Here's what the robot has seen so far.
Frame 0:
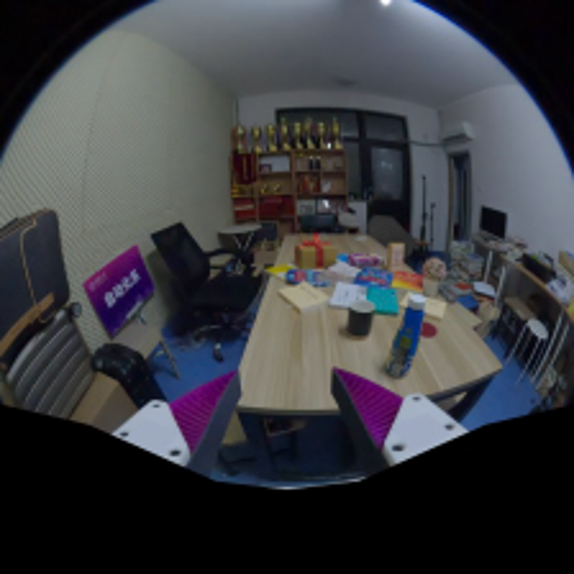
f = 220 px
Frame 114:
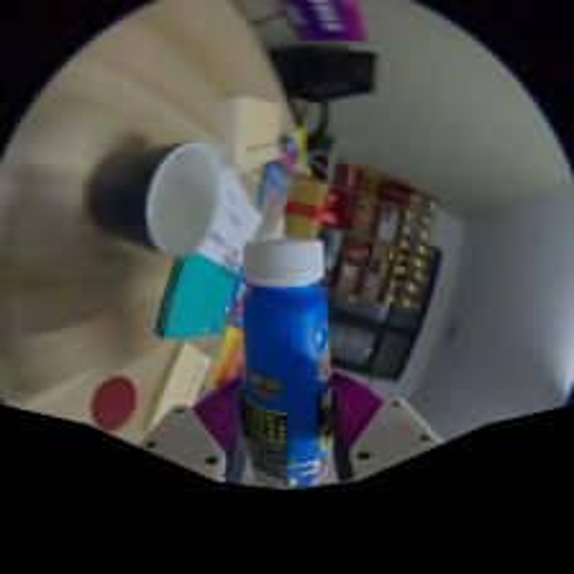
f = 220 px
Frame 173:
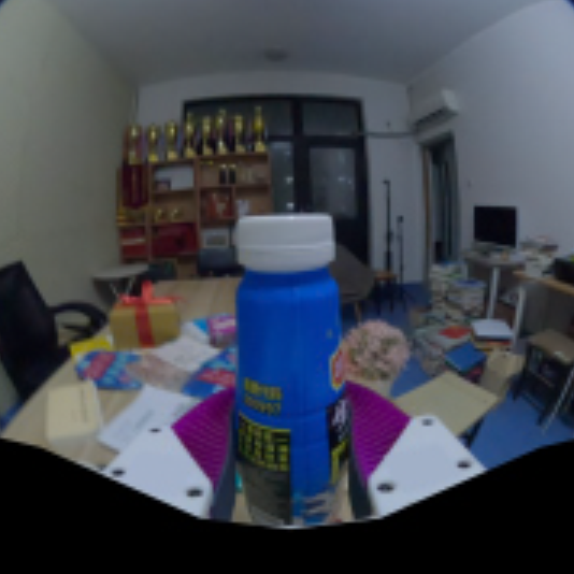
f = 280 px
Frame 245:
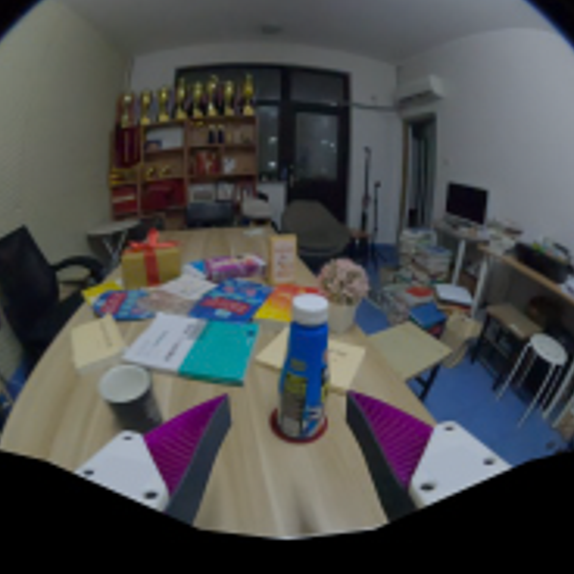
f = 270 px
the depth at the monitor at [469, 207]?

approximately 2.15 metres

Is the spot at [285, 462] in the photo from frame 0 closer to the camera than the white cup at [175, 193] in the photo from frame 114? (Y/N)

N

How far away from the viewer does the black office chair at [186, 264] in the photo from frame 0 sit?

approximately 1.61 metres

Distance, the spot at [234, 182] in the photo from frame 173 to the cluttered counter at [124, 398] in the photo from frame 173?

approximately 2.85 metres

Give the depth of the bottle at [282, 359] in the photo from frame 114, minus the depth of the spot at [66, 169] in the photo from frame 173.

-1.54 metres

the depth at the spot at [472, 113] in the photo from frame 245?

approximately 1.84 metres

